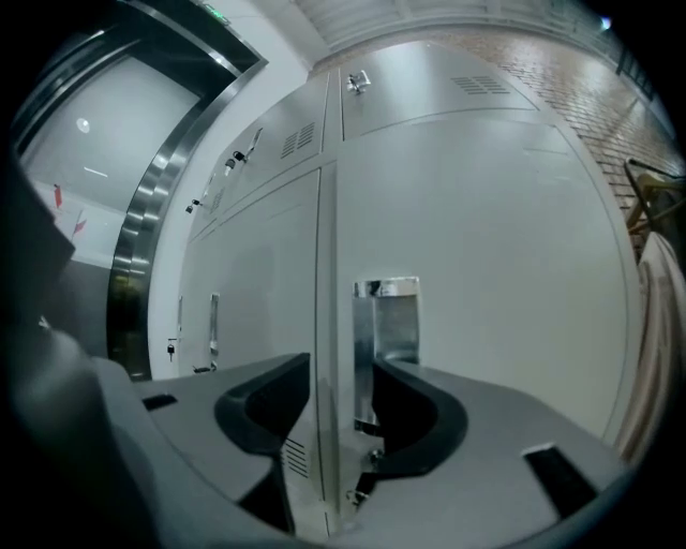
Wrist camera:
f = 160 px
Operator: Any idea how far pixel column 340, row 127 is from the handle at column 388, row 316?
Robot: Approximately 0.245 m
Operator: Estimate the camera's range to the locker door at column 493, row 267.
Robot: Approximately 0.085 m
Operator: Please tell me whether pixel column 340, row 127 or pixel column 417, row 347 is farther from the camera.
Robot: Pixel column 340, row 127
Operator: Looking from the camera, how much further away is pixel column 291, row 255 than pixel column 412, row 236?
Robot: Approximately 0.052 m
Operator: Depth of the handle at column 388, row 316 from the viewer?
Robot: Approximately 0.112 m
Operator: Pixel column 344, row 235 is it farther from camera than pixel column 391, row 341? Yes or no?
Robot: Yes
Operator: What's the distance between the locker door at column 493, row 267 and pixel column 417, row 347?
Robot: Approximately 0.075 m
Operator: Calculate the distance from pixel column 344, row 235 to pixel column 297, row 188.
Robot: Approximately 0.104 m
